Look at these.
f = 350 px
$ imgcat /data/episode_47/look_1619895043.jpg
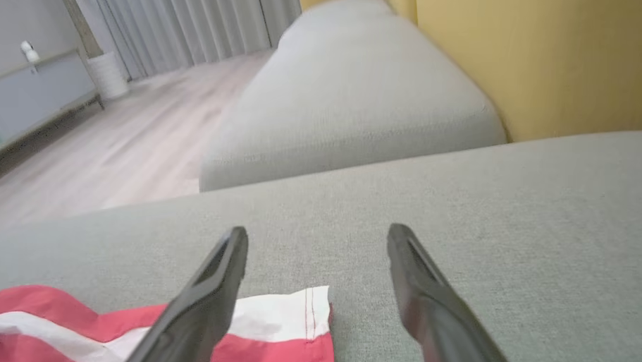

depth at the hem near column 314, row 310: 8.6 inches
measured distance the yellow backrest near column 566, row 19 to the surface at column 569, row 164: 8.8 inches
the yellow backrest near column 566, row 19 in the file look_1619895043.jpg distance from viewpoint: 17.7 inches
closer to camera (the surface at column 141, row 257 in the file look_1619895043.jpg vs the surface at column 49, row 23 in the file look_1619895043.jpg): the surface at column 141, row 257 in the file look_1619895043.jpg
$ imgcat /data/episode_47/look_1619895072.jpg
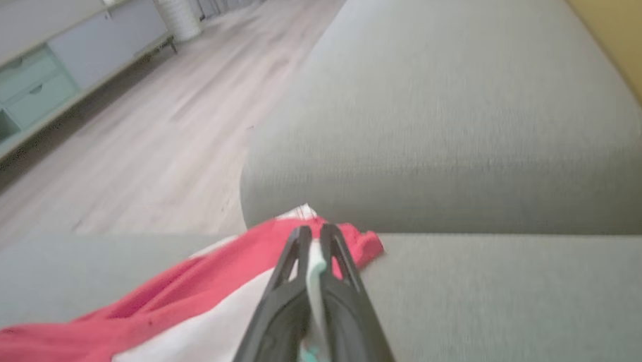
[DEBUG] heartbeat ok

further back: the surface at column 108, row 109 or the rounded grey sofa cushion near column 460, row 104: the surface at column 108, row 109
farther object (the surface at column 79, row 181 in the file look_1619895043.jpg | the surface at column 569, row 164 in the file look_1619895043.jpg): the surface at column 79, row 181 in the file look_1619895043.jpg
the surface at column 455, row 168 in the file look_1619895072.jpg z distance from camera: 16.8 inches
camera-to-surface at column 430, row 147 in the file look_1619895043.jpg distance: 22.9 inches
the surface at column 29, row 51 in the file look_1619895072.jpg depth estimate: 72.5 inches
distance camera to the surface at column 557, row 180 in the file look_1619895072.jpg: 15.5 inches
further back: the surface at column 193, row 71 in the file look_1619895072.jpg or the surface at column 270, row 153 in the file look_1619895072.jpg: the surface at column 193, row 71 in the file look_1619895072.jpg
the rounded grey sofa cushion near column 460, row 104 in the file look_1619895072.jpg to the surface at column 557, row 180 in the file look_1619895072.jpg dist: 6.0 inches
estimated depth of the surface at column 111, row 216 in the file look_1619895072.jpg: 47.9 inches
